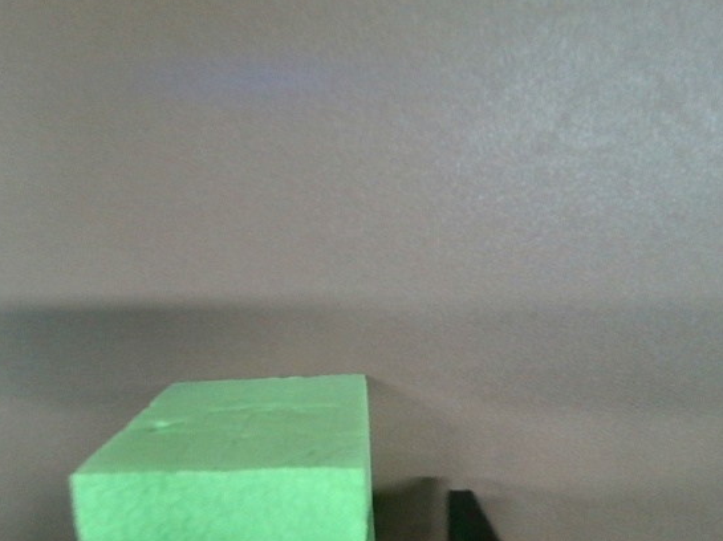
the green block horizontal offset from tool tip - 13 millimeters to the left
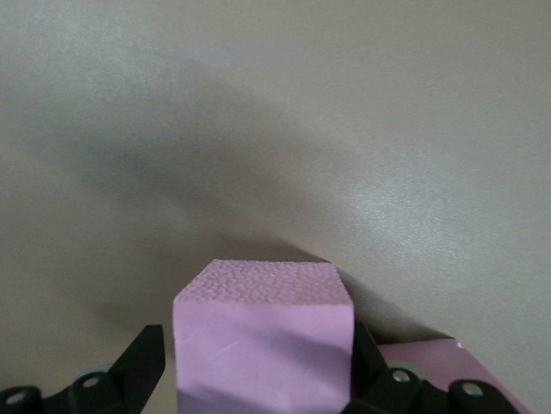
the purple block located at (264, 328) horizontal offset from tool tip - 6 millimeters to the right
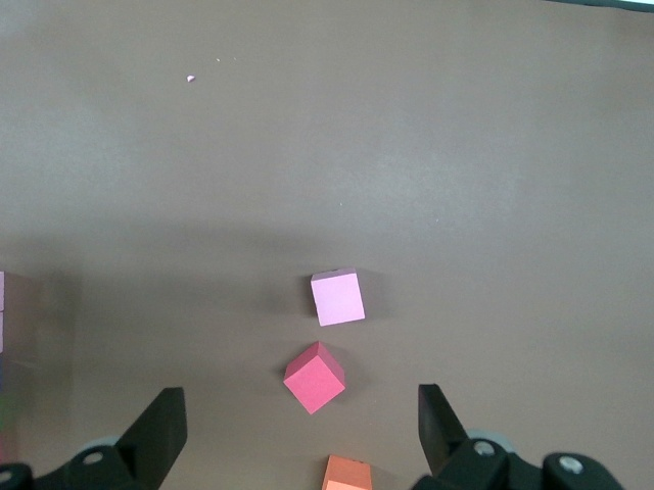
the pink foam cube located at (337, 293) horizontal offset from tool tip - 25 millimeters to the right
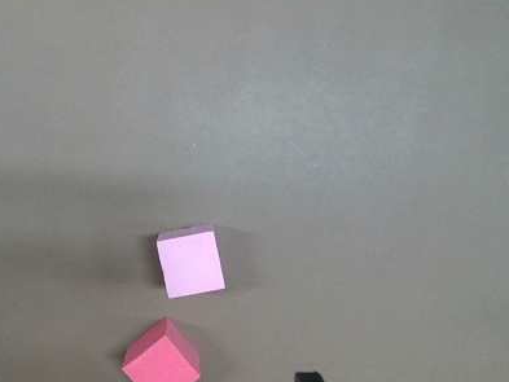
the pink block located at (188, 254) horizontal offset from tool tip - 21 millimeters to the right
